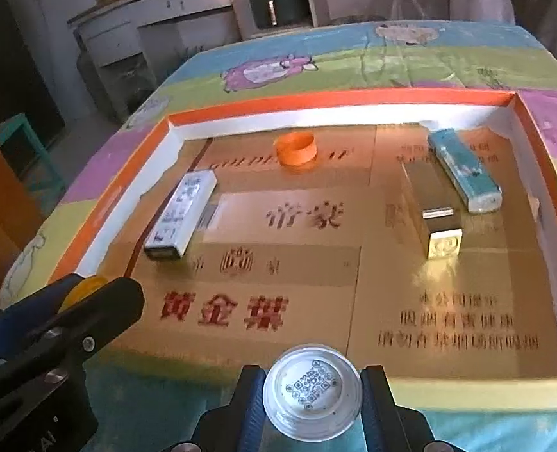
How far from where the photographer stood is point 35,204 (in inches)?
13.87

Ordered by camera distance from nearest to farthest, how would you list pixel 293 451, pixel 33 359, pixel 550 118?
1. pixel 33 359
2. pixel 293 451
3. pixel 550 118

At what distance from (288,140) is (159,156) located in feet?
0.390

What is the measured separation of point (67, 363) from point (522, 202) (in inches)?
9.43

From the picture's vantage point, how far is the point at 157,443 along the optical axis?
163 mm

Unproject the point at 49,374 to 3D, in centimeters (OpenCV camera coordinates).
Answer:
(-5.7, 3.4, 7.9)

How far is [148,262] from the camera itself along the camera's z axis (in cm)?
24.9

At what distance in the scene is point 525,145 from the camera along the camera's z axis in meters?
0.225

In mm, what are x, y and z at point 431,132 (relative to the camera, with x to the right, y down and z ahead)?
(115, -75, 284)

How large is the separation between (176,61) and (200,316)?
202.0 cm

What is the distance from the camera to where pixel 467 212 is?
8.32 inches

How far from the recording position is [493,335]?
0.157 metres

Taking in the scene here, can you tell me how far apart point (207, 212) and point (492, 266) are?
0.595 ft

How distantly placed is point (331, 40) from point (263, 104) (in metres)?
0.261

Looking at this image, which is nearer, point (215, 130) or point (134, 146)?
point (215, 130)

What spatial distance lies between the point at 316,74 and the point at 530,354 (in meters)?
0.359

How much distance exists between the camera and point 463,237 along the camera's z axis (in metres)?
0.200

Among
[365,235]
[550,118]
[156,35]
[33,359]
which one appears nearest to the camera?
[33,359]

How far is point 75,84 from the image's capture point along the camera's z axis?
2.390 metres

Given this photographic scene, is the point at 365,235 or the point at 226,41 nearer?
the point at 365,235

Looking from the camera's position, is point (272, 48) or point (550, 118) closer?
point (550, 118)

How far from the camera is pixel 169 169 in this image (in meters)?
0.335

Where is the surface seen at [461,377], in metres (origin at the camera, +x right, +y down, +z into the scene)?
(0.079, 0.064, 0.148)
